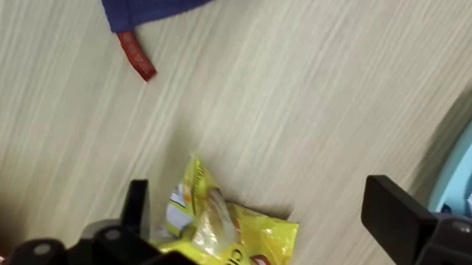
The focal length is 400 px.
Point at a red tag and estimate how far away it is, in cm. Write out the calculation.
Location: (137, 56)
Endpoints: (122, 31), (150, 79)
Span in pixels = √((150 − 122)² + (79 − 31)²) = 56 px
Physical span ≈ 4.0 cm
Distance = focal length × physical span / span in pixels = 400 × 4.0 / 56 = 28.6 cm
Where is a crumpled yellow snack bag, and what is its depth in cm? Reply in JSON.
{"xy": [235, 242], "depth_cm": 29.6}
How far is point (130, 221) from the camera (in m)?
0.127
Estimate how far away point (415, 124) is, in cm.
32.4
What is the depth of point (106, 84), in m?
0.317
